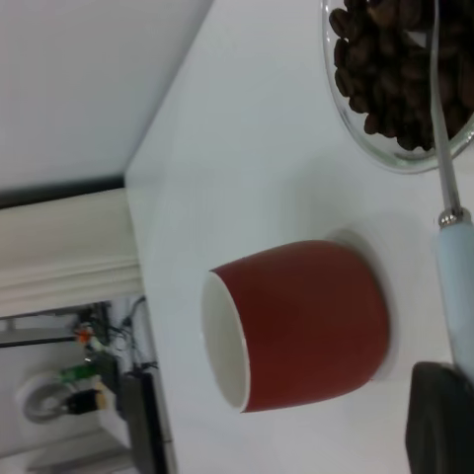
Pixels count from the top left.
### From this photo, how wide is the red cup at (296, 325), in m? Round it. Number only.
0.11

